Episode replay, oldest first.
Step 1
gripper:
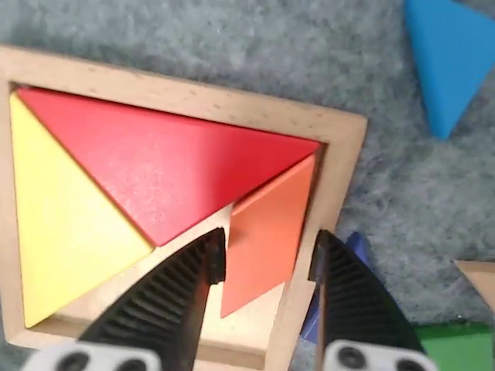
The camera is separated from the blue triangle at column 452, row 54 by 101 mm.
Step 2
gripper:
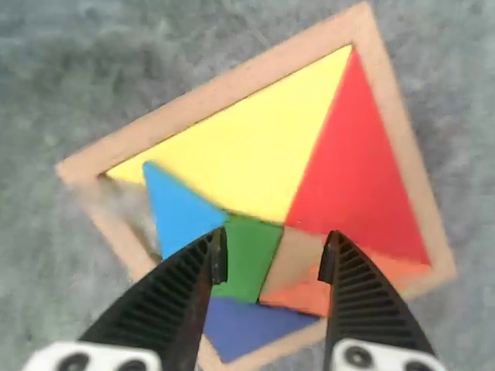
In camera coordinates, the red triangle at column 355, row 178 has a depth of 138 mm.
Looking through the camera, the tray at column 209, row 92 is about 122 mm away.
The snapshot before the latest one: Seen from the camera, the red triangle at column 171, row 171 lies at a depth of 118 mm.
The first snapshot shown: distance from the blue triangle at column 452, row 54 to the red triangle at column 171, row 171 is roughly 92 mm
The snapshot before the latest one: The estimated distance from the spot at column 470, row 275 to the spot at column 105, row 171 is 137 mm.
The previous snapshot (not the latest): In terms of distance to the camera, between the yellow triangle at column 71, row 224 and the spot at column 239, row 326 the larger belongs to the spot at column 239, row 326.
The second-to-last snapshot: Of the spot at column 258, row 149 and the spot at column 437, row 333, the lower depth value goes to the spot at column 258, row 149.
